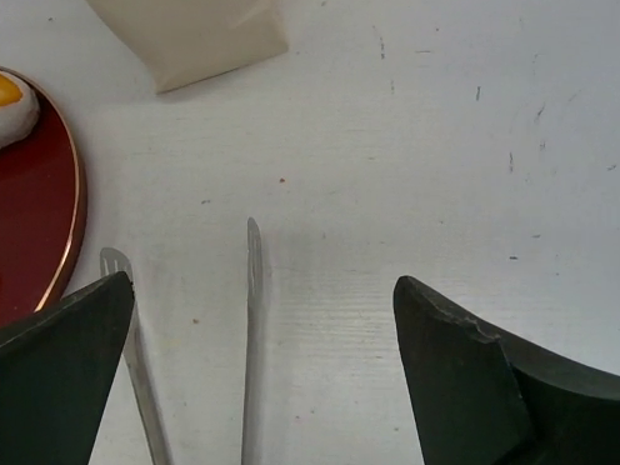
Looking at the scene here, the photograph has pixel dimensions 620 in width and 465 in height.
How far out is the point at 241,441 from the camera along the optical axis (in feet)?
1.051

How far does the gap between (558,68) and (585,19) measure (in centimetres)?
4.7

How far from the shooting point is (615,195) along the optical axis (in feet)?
1.094

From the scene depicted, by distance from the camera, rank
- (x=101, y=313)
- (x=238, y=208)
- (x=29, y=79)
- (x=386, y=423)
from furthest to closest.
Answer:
(x=29, y=79)
(x=238, y=208)
(x=386, y=423)
(x=101, y=313)

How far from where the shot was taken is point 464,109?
0.367 metres

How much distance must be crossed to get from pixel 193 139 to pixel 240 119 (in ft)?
0.138

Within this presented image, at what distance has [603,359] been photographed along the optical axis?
1.000 ft

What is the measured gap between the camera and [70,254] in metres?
0.357

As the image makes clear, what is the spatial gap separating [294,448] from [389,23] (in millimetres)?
328

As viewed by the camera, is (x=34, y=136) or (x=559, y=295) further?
(x=34, y=136)

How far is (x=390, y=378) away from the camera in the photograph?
319 millimetres

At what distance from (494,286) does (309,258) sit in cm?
12.5

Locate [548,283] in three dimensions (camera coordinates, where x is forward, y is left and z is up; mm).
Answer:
(323, -153, -33)

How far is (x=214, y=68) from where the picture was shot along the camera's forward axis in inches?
15.32

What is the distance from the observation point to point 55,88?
43.0 cm

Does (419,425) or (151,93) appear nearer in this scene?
(419,425)

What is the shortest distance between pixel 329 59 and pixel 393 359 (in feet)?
0.780

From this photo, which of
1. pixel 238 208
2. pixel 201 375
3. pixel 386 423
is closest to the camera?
pixel 386 423

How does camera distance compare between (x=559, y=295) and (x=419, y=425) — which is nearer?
(x=419, y=425)

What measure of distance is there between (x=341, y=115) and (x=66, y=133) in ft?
0.723

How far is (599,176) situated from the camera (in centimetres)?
33.9

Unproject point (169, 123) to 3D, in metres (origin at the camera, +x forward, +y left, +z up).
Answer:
(0.401, 0.117, 0.091)

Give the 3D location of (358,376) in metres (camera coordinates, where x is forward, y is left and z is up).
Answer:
(0.322, -0.031, -0.094)
